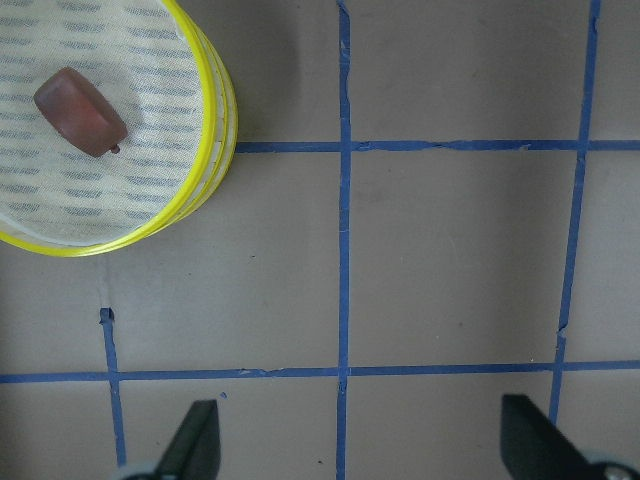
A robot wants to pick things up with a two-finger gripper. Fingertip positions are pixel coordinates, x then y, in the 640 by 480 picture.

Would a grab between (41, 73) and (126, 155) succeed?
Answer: Yes

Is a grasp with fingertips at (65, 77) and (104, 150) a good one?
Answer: No

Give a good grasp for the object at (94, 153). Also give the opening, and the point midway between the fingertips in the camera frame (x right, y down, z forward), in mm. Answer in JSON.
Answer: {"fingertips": [[58, 140], [112, 88]], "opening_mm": 59, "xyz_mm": [-180, -95, 353]}

